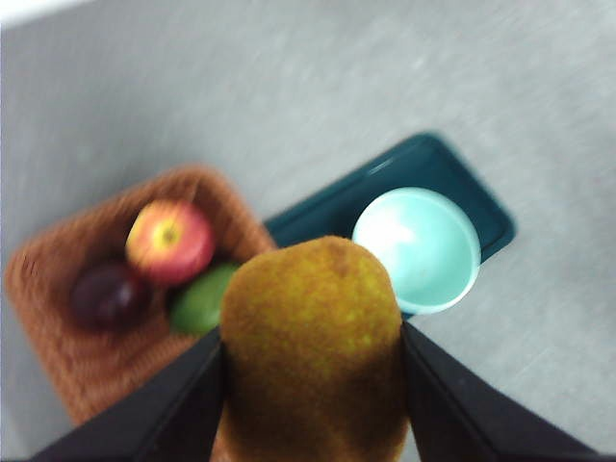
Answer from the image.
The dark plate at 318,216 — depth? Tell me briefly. It's 46.9 centimeters away.
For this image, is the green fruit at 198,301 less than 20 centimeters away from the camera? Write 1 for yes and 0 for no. 0
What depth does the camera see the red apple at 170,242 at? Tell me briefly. That's 35.7 centimeters.
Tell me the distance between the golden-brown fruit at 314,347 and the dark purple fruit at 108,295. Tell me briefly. My estimate is 29.6 centimeters.
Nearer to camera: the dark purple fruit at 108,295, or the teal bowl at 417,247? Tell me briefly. The dark purple fruit, it seems.
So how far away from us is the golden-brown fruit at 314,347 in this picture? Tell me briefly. About 9.9 centimeters.
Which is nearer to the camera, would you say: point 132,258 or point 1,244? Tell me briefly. Point 132,258, it seems.
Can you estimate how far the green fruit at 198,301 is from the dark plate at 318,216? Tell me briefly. That's roughly 16.5 centimeters.
